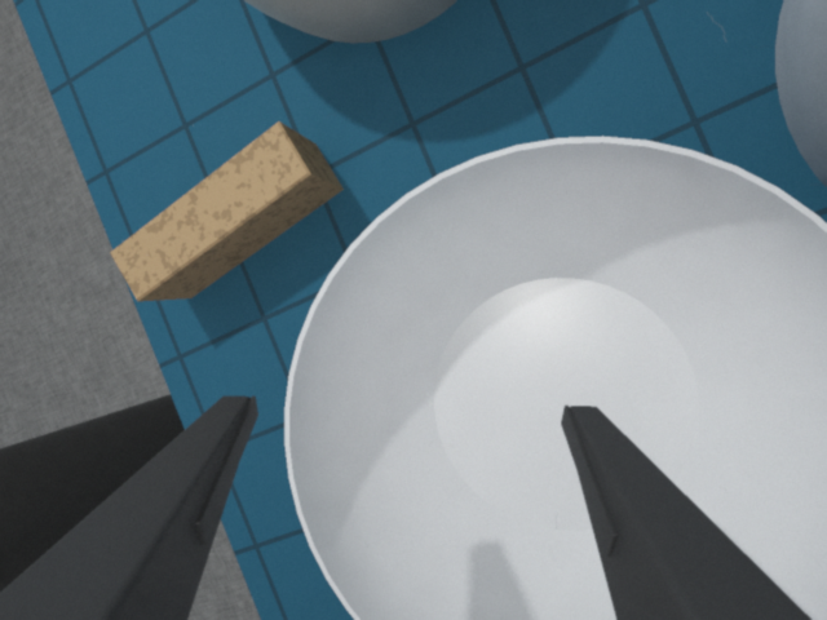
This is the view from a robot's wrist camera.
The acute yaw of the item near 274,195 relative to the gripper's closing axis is 34 degrees.
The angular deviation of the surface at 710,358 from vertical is 56 degrees.
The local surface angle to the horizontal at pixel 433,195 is 82 degrees.
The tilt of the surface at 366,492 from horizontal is 55 degrees.
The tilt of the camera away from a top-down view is 13 degrees.
